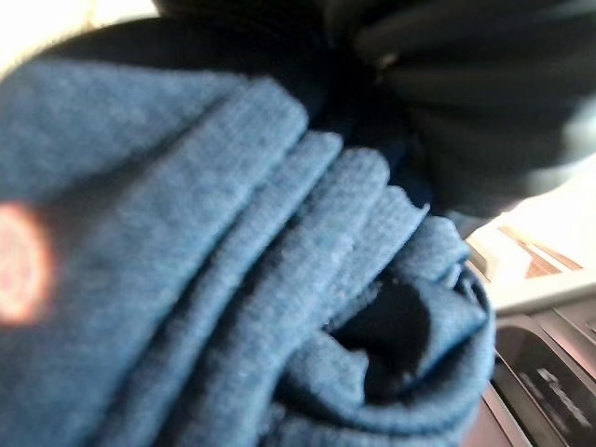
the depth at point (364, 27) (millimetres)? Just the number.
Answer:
59
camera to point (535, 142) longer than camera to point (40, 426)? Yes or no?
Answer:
Yes.
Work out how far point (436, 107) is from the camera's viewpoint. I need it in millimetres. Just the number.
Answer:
69
